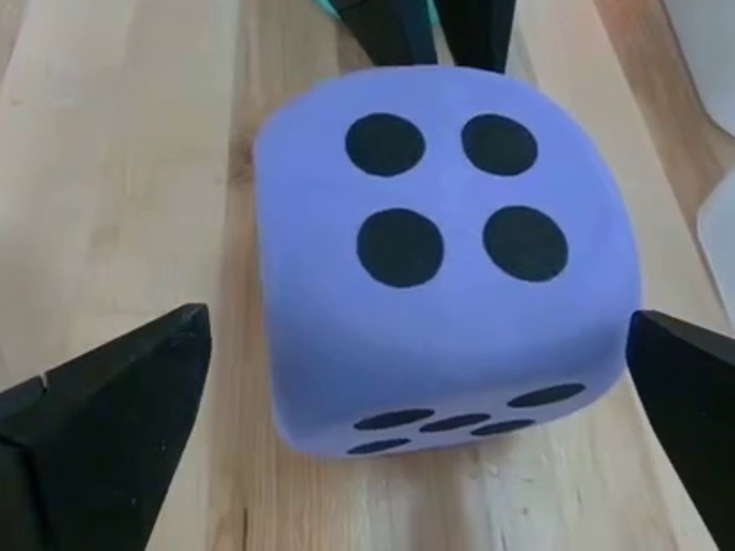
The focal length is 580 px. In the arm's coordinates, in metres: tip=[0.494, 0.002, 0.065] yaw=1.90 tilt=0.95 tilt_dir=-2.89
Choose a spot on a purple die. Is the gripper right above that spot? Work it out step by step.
Purple die: pixel (448, 248)
Going straight down, the gripper lands at: (424, 330)
Gap right in the image: about 0.004 m
Gap up in the image: about 0.015 m
Image right, in the arm's axes = (cos(yaw), sin(yaw)) = (cos(1.90), sin(1.90)) = (-0.323, 0.946)
Image up, in the arm's axes = (-sin(yaw), cos(yaw)) = (-0.946, -0.323)
Move = gap right * image right + gap up * image up = 0.004 * (-0.323, 0.946) + 0.015 * (-0.946, -0.323) = (-0.015, -0.001) m
Target = tip + move = (0.494, 0.002) + (-0.015, -0.001) = (0.479, 0.001) m
Distance to move = sqrt((-0.015)^2 + (-0.001)^2) = 0.015 m
Lined up (within 0.02 m)? 0.015 < 0.02, so yes
